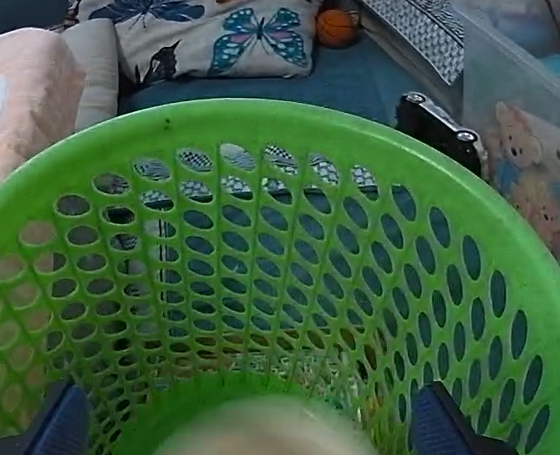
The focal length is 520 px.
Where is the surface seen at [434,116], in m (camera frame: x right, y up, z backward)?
(0.221, 0.159, -0.703)

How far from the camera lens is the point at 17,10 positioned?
1052 mm

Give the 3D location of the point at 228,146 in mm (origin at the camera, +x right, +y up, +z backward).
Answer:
(-27, 43, -269)

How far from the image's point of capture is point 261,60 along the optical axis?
97.6 centimetres

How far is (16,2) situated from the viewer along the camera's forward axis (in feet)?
3.421

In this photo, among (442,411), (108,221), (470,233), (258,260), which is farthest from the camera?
(258,260)

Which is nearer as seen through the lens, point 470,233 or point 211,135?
point 470,233

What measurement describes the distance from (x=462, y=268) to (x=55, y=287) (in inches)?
7.83

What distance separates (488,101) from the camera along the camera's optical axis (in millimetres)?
615

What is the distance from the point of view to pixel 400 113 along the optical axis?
0.766m

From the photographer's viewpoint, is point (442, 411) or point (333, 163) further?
point (333, 163)

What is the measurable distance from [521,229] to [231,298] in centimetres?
17.3

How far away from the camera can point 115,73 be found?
3.071 feet

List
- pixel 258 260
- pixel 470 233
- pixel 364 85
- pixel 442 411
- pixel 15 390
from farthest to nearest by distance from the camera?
pixel 364 85
pixel 258 260
pixel 470 233
pixel 15 390
pixel 442 411

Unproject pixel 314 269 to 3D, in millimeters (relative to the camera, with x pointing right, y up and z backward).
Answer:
(21, -25, -305)

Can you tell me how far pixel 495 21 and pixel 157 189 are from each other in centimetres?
58.5

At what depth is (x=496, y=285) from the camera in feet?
0.736

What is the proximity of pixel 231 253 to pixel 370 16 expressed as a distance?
3.024 ft

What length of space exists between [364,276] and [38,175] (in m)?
0.186

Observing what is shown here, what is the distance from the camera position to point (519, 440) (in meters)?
0.189

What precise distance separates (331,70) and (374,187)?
797 mm

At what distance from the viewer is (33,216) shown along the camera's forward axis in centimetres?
21.8
